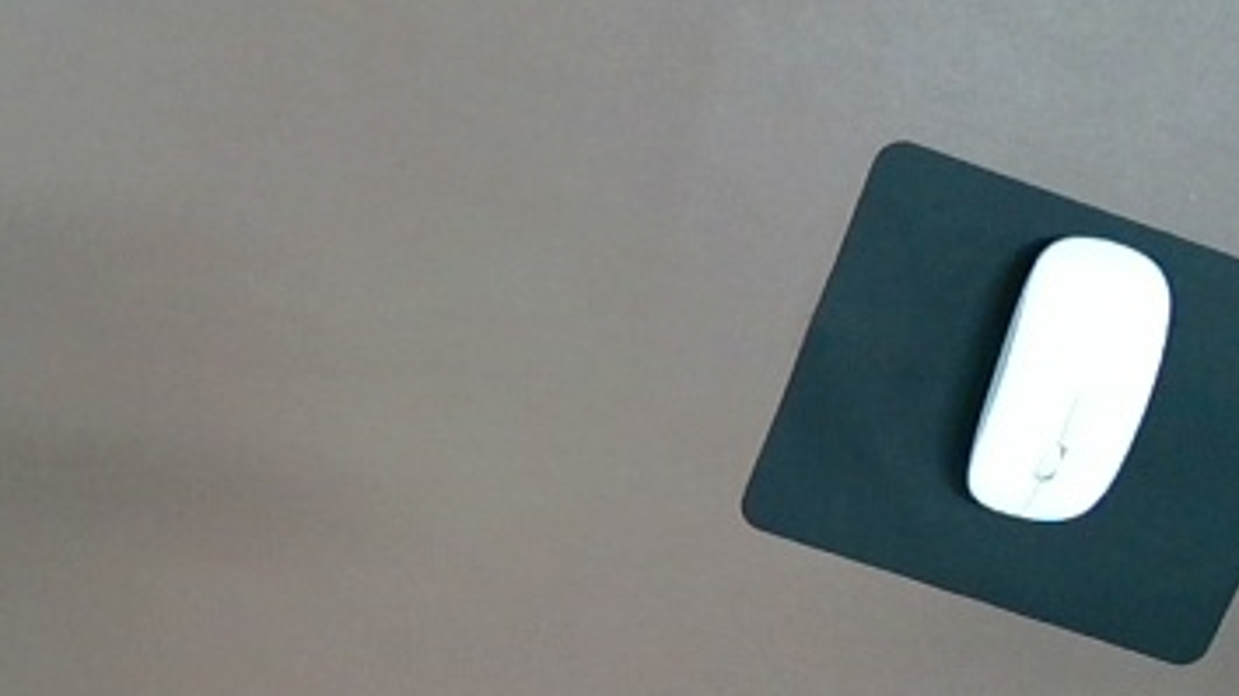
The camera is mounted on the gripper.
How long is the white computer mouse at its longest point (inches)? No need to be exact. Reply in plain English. The actual length of the white computer mouse is close to 4 inches.
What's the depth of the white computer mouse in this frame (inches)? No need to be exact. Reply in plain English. Measured from the camera, the white computer mouse is 20 inches away.
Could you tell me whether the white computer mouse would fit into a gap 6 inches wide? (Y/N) Y
